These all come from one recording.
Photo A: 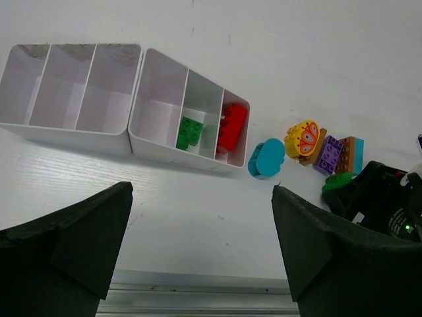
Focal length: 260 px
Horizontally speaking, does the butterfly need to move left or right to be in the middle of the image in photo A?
left
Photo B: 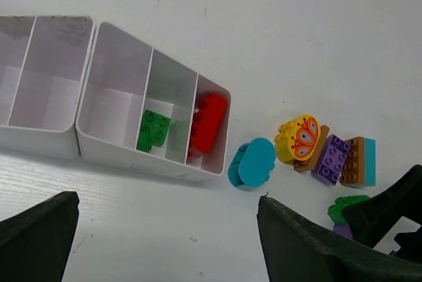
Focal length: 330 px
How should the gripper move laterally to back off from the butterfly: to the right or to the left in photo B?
left
